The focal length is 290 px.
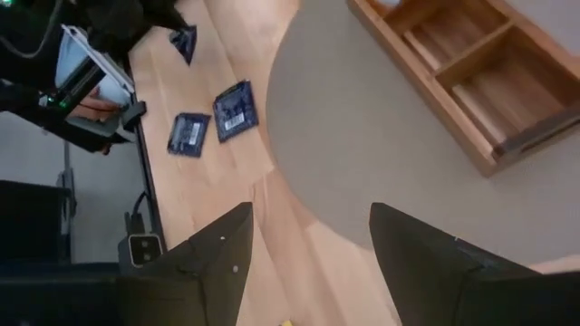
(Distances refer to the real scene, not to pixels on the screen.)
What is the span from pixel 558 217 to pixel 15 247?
2517 millimetres

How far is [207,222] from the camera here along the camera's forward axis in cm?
37.7

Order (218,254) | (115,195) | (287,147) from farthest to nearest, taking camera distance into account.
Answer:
1. (115,195)
2. (287,147)
3. (218,254)

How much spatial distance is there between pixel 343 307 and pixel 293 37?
0.320m

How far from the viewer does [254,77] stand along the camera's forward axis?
398mm

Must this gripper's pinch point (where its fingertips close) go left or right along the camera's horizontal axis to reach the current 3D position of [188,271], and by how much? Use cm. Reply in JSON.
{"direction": "left", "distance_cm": 3.0}

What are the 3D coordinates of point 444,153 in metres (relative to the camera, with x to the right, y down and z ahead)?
(0.139, -0.011, 0.259)

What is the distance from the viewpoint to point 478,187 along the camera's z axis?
0.787ft

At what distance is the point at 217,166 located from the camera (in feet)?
1.291

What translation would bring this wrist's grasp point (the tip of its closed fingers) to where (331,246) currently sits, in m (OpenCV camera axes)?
(0.033, 0.062, 0.181)

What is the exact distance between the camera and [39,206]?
202.9cm

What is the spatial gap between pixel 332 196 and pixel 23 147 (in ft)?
12.297

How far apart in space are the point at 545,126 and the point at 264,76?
29.9 centimetres

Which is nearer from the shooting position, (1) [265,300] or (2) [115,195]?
(1) [265,300]

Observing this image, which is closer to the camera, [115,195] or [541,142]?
[541,142]

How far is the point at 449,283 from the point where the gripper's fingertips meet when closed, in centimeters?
5.2

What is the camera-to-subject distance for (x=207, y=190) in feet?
1.280

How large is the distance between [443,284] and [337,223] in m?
0.228

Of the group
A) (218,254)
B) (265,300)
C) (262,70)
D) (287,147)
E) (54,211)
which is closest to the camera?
(218,254)

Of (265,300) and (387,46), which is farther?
(265,300)

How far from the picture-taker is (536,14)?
0.817 feet

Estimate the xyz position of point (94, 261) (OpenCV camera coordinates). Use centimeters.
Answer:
(-124.8, 62.2, 188.5)

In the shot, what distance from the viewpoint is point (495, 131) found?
0.236 meters

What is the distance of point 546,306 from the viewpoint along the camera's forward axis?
44 millimetres

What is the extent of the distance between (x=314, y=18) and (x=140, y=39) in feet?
1.306

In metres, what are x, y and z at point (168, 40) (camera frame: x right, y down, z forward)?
(-0.216, -0.227, 0.528)

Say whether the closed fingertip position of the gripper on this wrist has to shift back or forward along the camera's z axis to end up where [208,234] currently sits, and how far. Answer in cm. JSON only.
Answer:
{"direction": "back", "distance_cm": 3.4}
